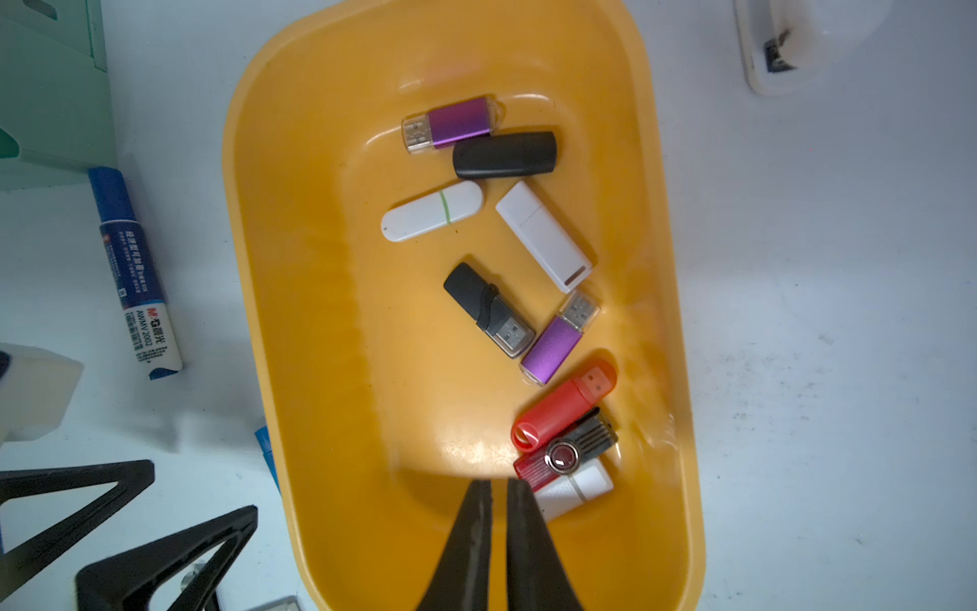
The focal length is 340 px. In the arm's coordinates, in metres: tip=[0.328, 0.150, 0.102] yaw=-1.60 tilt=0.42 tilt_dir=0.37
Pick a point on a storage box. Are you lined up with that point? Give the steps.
Storage box: at (327, 265)
Where the gripper would land: (518, 389)
Offset right in the image ≈ -0.103 m
Offset up in the image ≈ 0.063 m
Image right, in the arm's axes = (cos(yaw), sin(yaw)) = (cos(-1.60), sin(-1.60)) = (-0.029, -1.000)
Image up, in the arm's axes = (-sin(yaw), cos(yaw)) = (1.000, -0.029)
Move = offset right · image right + offset up · image up = -0.103 · (-0.029, -1.000) + 0.063 · (1.000, -0.029) = (0.066, 0.101) m
Goal = tip + move = (0.328, 0.150) + (0.066, 0.101) = (0.394, 0.251) m
Length of the move = √(0.066² + 0.101²) = 0.121 m
Lined up (within 0.02 m)? 0.121 ≥ 0.02, so no
